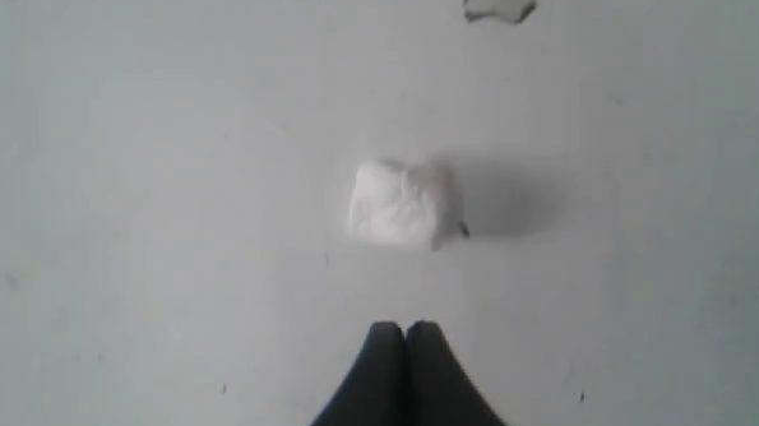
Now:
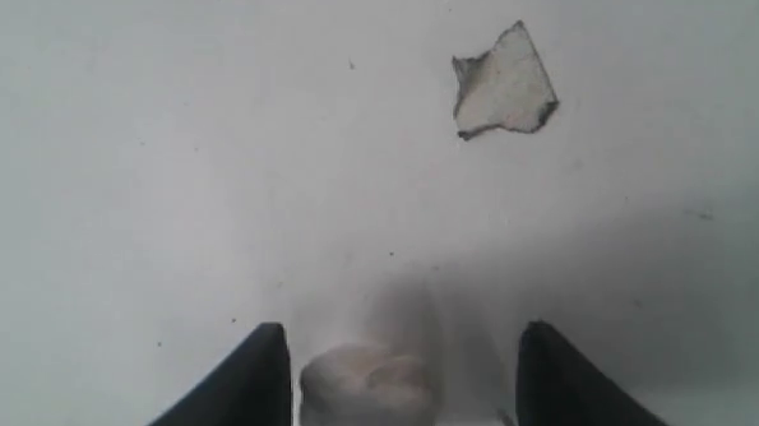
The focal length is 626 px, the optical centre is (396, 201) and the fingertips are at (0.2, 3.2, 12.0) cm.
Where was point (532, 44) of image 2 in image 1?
out of view
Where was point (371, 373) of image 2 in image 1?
[409, 172]
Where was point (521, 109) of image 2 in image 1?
[510, 5]
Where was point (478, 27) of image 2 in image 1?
out of view
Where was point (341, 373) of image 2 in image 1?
[387, 170]
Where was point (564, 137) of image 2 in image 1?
[537, 29]
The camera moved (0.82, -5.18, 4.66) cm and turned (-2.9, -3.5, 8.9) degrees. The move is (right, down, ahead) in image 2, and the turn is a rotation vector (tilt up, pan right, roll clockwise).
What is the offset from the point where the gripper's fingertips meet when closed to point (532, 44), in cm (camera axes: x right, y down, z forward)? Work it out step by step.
In image 1: out of view, so can't triangulate
Depth ~ 12.8 cm
Right of the camera = (x - centre x) * depth / focal length = (532 - 396) * 12.8 / 626 = 2.8 cm
Down from the camera = (y - centre y) * depth / focal length = (44 - 201) * 12.8 / 626 = -3.2 cm
From the fingertips = (right, down, depth) - fingertips = (2.8, -3.2, 12.8) - (0.2, 3.2, 12.0) = (2.6, -6.4, 0.8) cm
Would the fingertips close on that exact spot? no
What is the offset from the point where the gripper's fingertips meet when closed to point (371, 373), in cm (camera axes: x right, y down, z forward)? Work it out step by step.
In image 1: (409, 172)
Lens distortion: small
Without the rotation = (409, 172) rotated by (2.9, 3.5, -8.9) degrees = (440, 135)
Disparity in y = 135 - 373 = -238 px
Pixels from centre = 135 - 201 = -66 px
Depth = (focal length * move down - pixels from centre * move ahead) / disparity = (626 * (-5.18) - (-66) * 4.66) / (-238) = (-3242.68 - (-307.56)) / (-238) = -2935.12 / (-238) = 12.3 cm
Right of the camera = (x - centre x) * depth / focal length = (371 - 396) * 12.3 / 626 = -0.5 cm
Down from the camera = (y - centre y) * depth / focal length = (373 - 201) * 12.3 / 626 = 3.4 cm
From the fingertips = (right, down, depth) - fingertips = (-0.5, 3.4, 12.3) - (0.2, 3.2, 12.0) = (-0.7, 0.2, 0.3) cm
Would the fingertips close on that exact spot? yes
